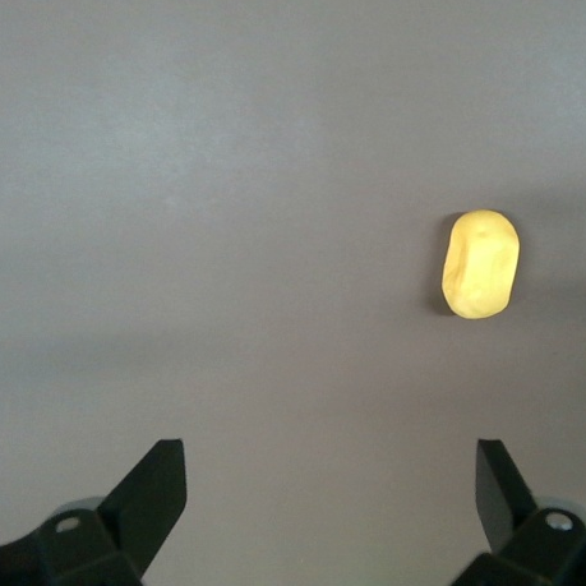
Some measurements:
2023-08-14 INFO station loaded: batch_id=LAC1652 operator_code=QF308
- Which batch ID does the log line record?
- LAC1652
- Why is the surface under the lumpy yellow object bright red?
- The surface isn't red; it is a plain grey.
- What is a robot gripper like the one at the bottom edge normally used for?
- It is normally used for grasping and holding objects so they can be moved.
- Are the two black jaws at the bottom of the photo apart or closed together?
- Apart
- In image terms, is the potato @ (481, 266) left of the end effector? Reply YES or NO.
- NO
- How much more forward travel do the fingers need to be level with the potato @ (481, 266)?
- ~10.2 inches
